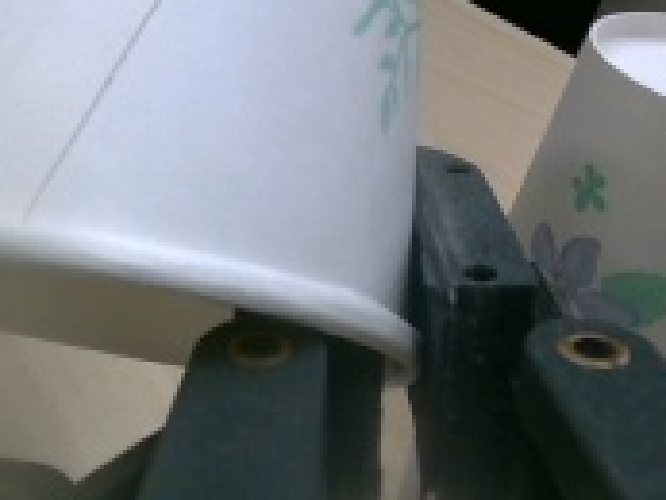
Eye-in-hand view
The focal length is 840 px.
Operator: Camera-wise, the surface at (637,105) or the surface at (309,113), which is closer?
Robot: Between the surface at (637,105) and the surface at (309,113), the one that comes first in depth is the surface at (309,113).
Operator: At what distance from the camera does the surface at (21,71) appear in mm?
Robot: From the viewpoint of this photo, the surface at (21,71) is 68 mm away.
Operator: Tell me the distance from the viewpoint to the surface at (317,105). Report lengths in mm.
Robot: The estimated depth of the surface at (317,105) from the camera is 77 mm.
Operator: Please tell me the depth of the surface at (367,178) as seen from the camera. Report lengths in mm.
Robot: Relative to the camera, the surface at (367,178) sits at a depth of 81 mm.
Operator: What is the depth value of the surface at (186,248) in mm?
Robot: The surface at (186,248) lies at roughly 67 mm from the camera.
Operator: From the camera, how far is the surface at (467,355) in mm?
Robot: The surface at (467,355) has a depth from the camera of 79 mm.
